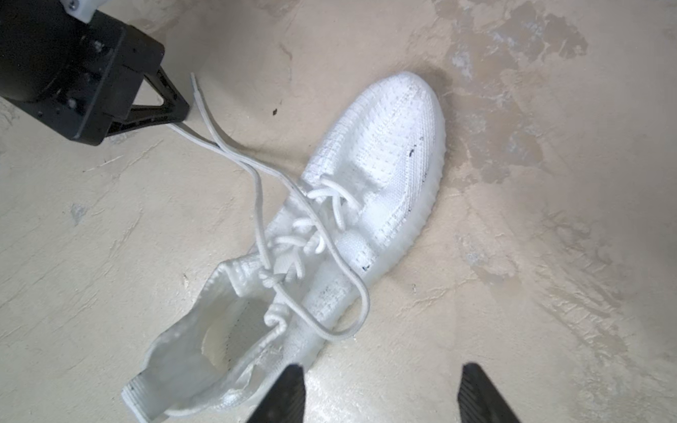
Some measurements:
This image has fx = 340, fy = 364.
The z-distance from the camera to point column 85, row 255 is 32.2 cm.
The z-distance from the camera to point column 554, row 281 is 22.2 cm.
The z-distance from the camera to point column 543, row 235 is 22.5 cm.
The z-distance from the camera to point column 196, row 139 is 30.1 cm.
